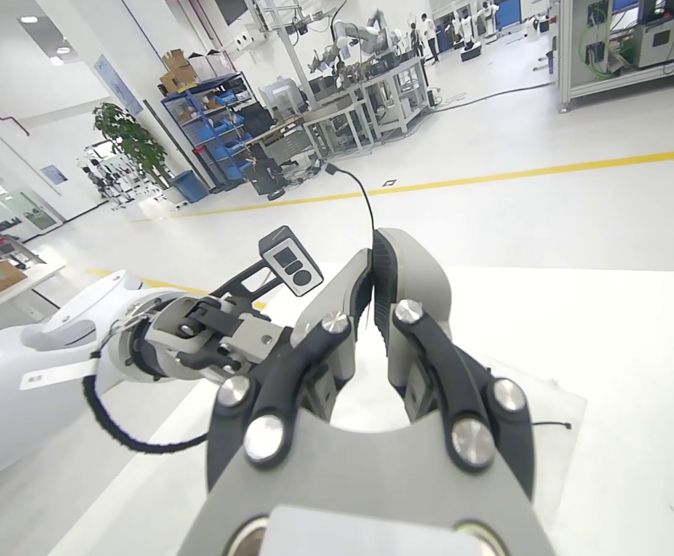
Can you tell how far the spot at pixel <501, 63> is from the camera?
approximately 383.5 cm

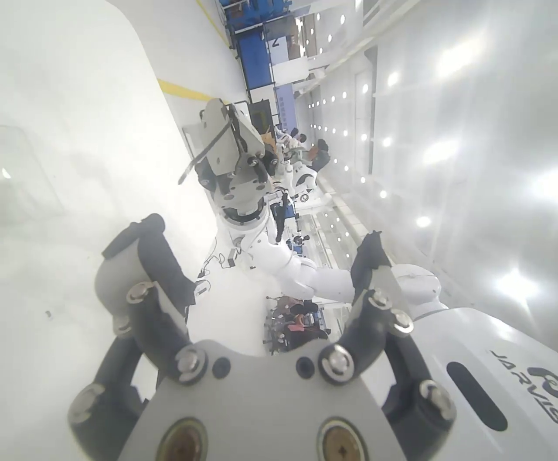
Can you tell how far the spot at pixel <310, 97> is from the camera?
approximately 653.2 cm

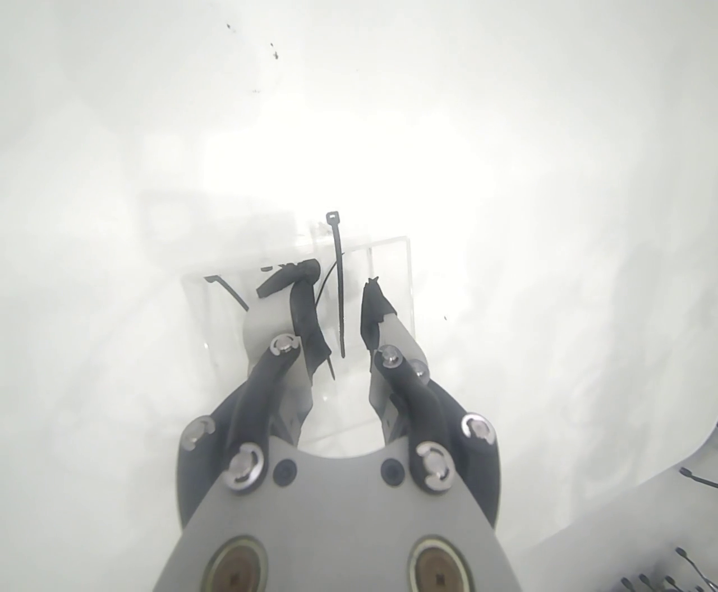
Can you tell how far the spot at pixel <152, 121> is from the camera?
approximately 11.2 cm

